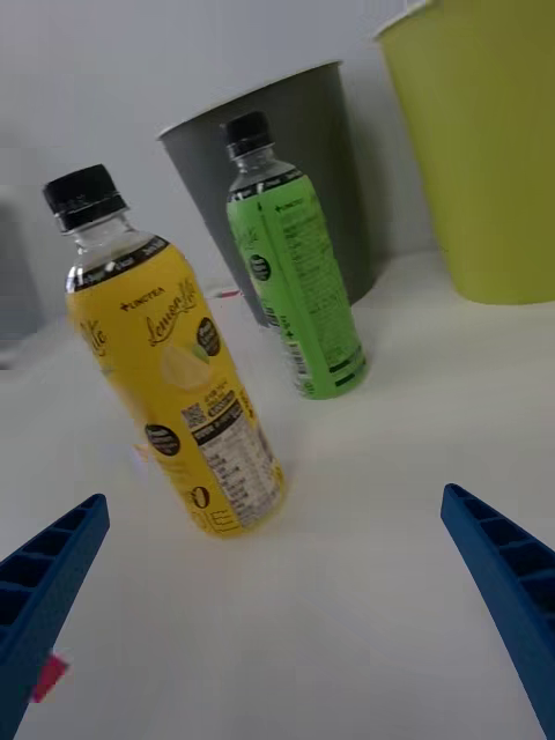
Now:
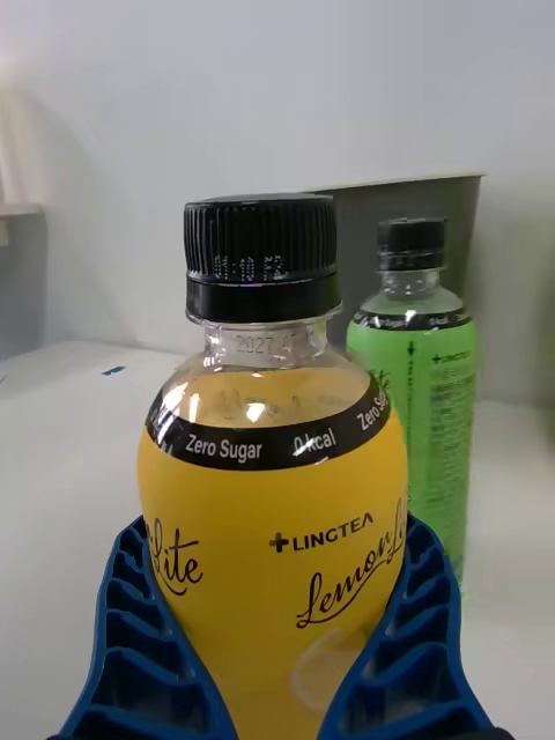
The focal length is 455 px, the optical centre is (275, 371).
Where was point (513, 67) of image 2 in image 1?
out of view
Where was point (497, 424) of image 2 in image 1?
[416, 273]
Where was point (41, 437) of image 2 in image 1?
[62, 379]
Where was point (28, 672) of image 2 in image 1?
[84, 494]
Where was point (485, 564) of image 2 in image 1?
[385, 362]
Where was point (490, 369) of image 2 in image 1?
[409, 230]
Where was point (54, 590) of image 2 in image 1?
[92, 455]
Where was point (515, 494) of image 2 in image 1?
[417, 315]
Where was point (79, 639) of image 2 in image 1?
[113, 472]
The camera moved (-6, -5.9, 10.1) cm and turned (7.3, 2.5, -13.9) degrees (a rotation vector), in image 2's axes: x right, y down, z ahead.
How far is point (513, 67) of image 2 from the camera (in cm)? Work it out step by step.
Same point in image 1: out of view, so can't triangulate
Depth ≈ 38.1 cm
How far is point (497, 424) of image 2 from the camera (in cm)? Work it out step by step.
Same point in image 1: (416, 273)
Lens distortion: small
Corrected for the turn = (416, 273) rotated by (-7.3, -2.5, 13.9) degrees = (405, 366)
Parallax in x = 405 - 497 = -92 px
Pixels from centre = 405 - 275 = 130 px
Depth = (focal length · move right - pixels from centre · move ahead) / parallax = (455 · (-6) - 130 · 10.1) / (-92) = (-2730 - 1313) / (-92) = -4043 / (-92) = 43.9 cm
